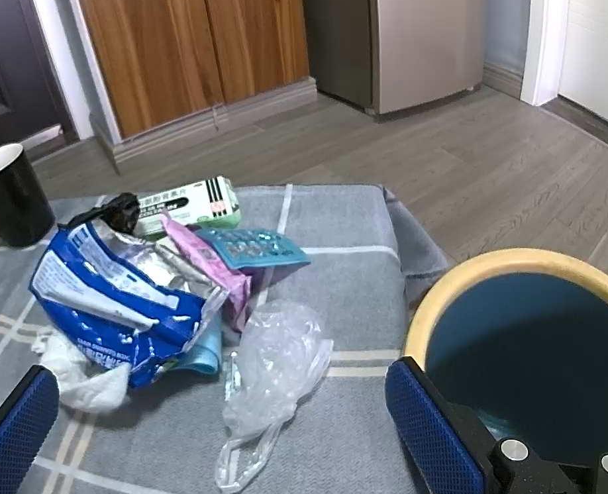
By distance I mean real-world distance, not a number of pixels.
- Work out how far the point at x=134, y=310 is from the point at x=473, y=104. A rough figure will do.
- 1.28 m
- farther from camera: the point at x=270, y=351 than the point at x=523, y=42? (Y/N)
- N
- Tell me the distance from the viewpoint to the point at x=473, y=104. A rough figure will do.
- 1.21 m
